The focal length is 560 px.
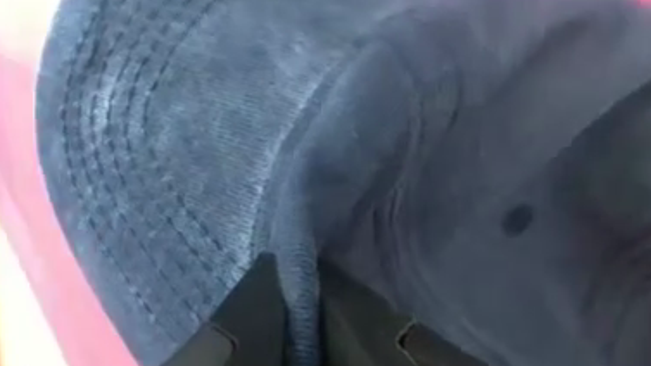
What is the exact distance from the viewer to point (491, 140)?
4.97 inches

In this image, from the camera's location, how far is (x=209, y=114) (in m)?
0.11

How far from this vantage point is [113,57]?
0.12 metres

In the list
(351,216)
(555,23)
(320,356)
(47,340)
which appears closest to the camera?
(320,356)

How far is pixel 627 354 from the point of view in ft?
0.46

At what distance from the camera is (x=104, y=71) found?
4.72 inches

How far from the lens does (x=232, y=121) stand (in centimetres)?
11.2

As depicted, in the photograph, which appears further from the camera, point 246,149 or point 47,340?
point 47,340

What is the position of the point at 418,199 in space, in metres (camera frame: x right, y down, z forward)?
(0.018, 0.003, 0.118)

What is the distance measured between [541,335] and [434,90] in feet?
0.20

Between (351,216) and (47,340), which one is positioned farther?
(47,340)

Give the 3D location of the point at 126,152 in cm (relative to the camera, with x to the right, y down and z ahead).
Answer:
(-4.3, -0.7, 11.7)

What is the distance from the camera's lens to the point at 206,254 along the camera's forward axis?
0.11 m

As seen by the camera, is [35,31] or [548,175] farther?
[35,31]

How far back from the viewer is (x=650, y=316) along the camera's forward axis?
5.62 inches

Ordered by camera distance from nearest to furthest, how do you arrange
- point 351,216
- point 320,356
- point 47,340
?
point 320,356 < point 351,216 < point 47,340

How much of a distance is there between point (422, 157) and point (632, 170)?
0.183 feet

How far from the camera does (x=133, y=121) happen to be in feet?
0.39

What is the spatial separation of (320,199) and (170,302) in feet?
0.13

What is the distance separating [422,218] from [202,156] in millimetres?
47

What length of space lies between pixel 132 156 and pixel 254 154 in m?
0.03

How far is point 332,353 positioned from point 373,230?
35 mm

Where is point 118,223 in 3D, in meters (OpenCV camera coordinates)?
(-0.045, 0.009, 0.115)
